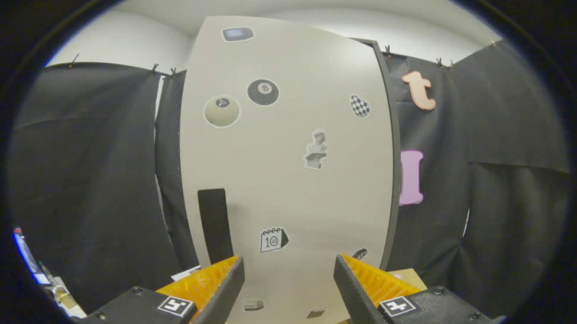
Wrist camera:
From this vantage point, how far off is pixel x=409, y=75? About 88.3 centimetres
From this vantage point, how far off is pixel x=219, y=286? About 8.6 centimetres
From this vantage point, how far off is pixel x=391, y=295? About 6.8 centimetres
